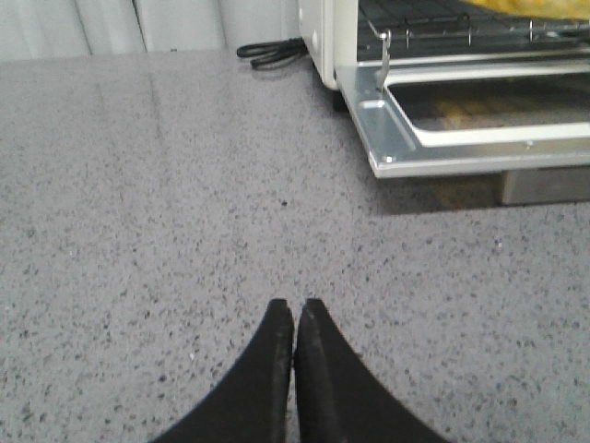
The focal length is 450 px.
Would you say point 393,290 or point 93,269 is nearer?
point 393,290

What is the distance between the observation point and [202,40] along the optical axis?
61.4 cm

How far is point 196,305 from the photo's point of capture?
8.02 inches

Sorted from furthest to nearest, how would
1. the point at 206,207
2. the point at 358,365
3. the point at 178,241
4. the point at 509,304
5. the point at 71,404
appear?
the point at 206,207 > the point at 178,241 > the point at 509,304 > the point at 71,404 > the point at 358,365

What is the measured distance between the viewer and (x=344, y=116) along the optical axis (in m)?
0.387

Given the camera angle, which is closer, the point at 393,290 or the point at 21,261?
the point at 393,290

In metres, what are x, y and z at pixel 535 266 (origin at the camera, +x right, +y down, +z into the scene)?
(0.113, 0.030, 0.216)

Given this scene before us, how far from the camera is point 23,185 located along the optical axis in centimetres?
30.5

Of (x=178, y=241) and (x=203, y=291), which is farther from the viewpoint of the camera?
(x=178, y=241)

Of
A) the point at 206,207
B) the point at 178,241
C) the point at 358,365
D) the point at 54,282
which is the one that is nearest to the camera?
the point at 358,365

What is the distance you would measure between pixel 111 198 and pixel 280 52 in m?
0.332

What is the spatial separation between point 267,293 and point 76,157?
8.40 inches

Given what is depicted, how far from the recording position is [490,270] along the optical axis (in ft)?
0.702

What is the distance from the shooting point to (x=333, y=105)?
0.391 meters

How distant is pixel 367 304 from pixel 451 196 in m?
0.106

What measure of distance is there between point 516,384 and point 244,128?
0.898ft

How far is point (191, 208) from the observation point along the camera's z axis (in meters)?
0.273

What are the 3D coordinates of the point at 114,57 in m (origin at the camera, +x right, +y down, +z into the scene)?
(-0.235, -0.189, 0.595)

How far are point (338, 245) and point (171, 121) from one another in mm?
227

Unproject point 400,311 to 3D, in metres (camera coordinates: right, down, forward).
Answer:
(0.045, 0.046, 0.195)

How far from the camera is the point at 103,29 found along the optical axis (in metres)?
0.597

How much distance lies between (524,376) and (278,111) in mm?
297

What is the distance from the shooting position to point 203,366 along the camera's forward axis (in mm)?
176
